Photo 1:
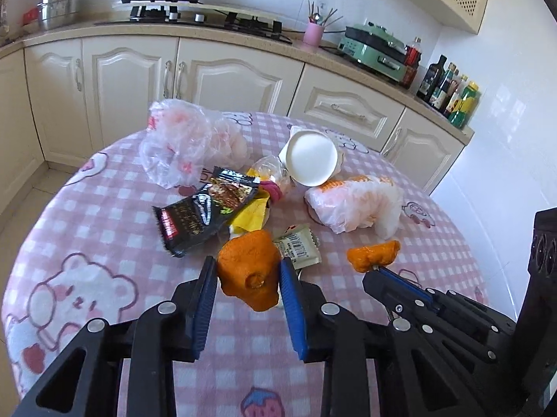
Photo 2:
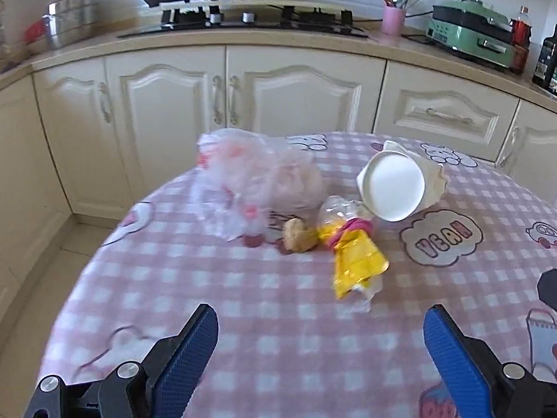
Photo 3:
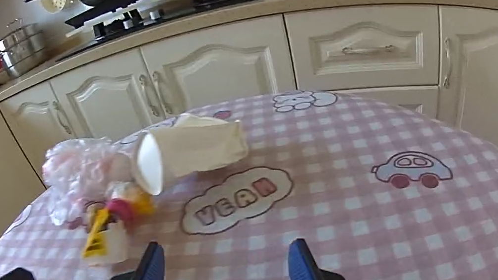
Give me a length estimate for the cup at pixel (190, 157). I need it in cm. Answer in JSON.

{"answer_cm": 10.5}

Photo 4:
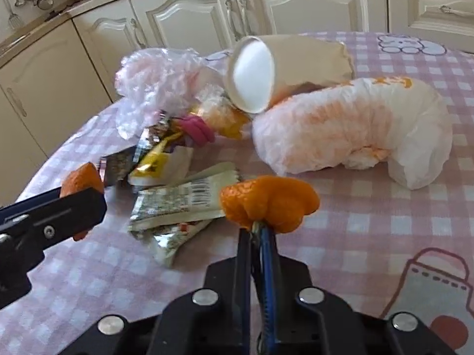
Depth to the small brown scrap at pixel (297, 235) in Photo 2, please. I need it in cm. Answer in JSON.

{"answer_cm": 22.9}

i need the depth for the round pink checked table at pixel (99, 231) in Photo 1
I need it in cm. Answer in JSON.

{"answer_cm": 17.1}

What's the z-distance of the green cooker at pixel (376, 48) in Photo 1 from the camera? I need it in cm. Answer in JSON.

{"answer_cm": 67.0}

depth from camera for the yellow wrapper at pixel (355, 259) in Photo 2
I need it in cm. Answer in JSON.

{"answer_cm": 19.0}

